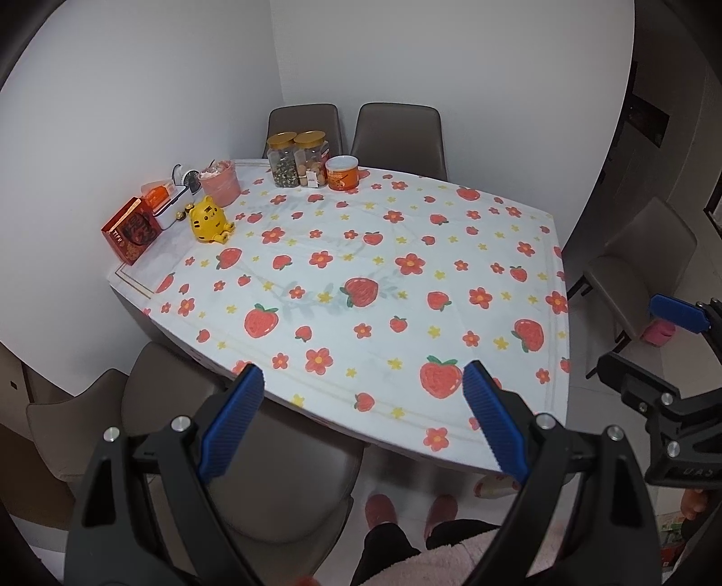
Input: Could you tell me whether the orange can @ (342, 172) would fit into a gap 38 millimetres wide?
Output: No
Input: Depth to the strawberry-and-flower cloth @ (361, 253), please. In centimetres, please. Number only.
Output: 65.4
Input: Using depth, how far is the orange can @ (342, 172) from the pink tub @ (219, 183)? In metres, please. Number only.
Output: 0.405
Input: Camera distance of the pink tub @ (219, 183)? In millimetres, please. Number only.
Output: 764
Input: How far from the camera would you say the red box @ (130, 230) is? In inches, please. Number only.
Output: 25.7
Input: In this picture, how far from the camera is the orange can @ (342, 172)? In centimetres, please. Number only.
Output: 76.9
